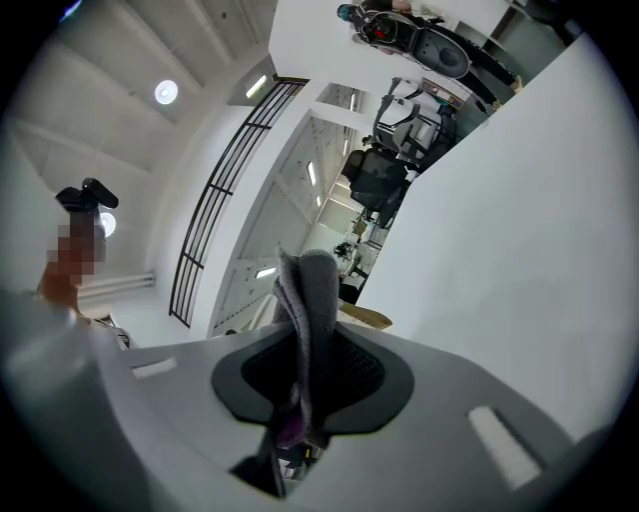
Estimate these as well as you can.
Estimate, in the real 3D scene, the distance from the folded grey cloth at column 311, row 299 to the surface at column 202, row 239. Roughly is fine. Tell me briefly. roughly 3.4 meters
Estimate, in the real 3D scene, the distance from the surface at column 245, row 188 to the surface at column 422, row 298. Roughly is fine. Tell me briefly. ~2.8 meters
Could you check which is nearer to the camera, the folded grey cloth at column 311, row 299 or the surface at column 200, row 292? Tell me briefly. Closer: the folded grey cloth at column 311, row 299
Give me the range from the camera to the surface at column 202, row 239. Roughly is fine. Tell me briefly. The depth is 2.6 meters.
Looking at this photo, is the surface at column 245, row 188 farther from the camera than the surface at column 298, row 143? no
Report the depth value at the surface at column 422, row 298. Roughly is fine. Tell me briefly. Roughly 0.2 meters from the viewpoint.
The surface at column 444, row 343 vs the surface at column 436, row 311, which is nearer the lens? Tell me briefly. The surface at column 444, row 343 is the nearer one.
